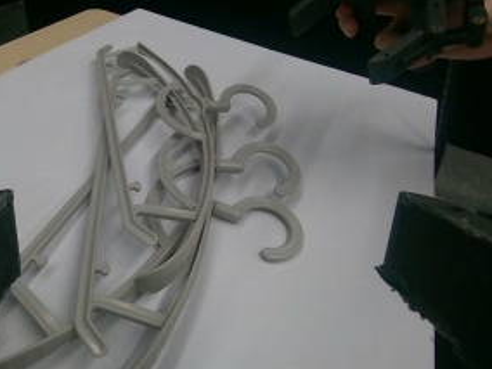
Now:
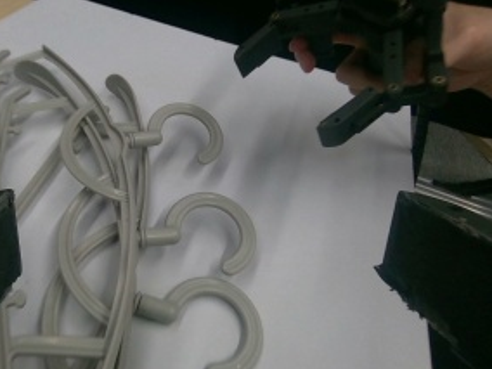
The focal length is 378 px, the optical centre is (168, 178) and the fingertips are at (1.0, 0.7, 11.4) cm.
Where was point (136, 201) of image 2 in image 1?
[212, 143]
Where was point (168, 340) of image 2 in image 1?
[234, 233]
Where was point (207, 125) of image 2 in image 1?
[264, 101]
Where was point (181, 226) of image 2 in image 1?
[244, 162]
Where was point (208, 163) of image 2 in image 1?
[265, 127]
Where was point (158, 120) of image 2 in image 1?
[227, 94]
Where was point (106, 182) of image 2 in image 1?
[190, 130]
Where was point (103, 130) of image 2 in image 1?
[185, 100]
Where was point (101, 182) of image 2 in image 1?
[187, 129]
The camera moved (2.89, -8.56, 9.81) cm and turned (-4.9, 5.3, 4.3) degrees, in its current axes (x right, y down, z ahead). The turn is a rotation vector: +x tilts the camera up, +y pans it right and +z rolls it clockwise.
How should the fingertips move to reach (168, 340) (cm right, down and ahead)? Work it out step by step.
In image 1: (234, 233)
Lens distortion: small
Without the rotation = (234, 233) rotated by (4.9, -5.3, -4.3) degrees = (201, 196)
Disparity in y = 196 - 340 = -144 px
Pixels from centre = 196 - 178 = 18 px
Depth = (focal length · move down - pixels from centre · move ahead) / disparity = (378 · (-8.56) - 18 · 9.81) / (-144) = (-3235.68 - 176.58) / (-144) = -3412.26 / (-144) = 23.7 cm
Right of the camera = (x - centre x) · depth / focal length = (168 - 168) · 23.7 / 378 = 0.0 cm
Down from the camera = (y - centre y) · depth / focal length = (340 - 178) · 23.7 / 378 = 10.2 cm
Offset = (right, down, depth) - fingertips = (0.0, 10.2, 23.7) - (1.0, 0.7, 11.4) = (-1.0, 9.5, 12.3) cm
Is that point where the fingertips would close? no
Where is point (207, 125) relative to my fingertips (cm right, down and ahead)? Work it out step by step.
In image 1: (264, 101)
Lens distortion: small
Without the rotation = (264, 101) rotated by (4.9, -5.3, -4.3) degrees = (222, 63)
Disparity in y = 63 - 125 = -62 px
Pixels from centre = 63 - 178 = -115 px
Depth = (focal length · move down - pixels from centre · move ahead) / disparity = (378 · (-8.56) - (-115) · 9.81) / (-62) = (-3235.68 - (-1128.15)) / (-62) = -2107.53 / (-62) = 34.0 cm
Right of the camera = (x - centre x) · depth / focal length = (207 - 168) · 34.0 / 378 = 3.5 cm
Down from the camera = (y - centre y) · depth / focal length = (125 - 178) · 34.0 / 378 = -4.8 cm
Offset = (right, down, depth) - fingertips = (3.5, -4.8, 34.0) - (1.0, 0.7, 11.4) = (2.5, -5.5, 22.6) cm
Is that point where the fingertips would close? no
